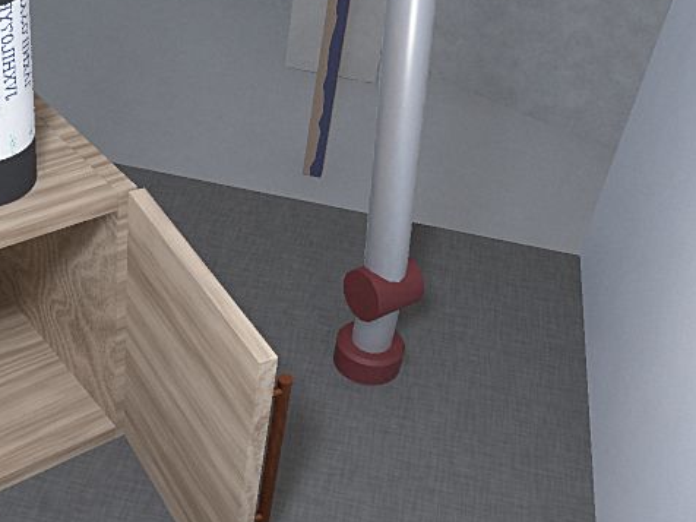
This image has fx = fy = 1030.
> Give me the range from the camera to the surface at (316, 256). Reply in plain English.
The distance from the camera to the surface at (316, 256) is 1224 mm.
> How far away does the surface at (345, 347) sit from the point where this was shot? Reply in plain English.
As far as I can tell, the surface at (345, 347) is 1052 mm from the camera.
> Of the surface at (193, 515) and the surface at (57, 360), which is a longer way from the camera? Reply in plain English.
In terms of distance to the camera, between the surface at (193, 515) and the surface at (57, 360) the larger belongs to the surface at (57, 360).
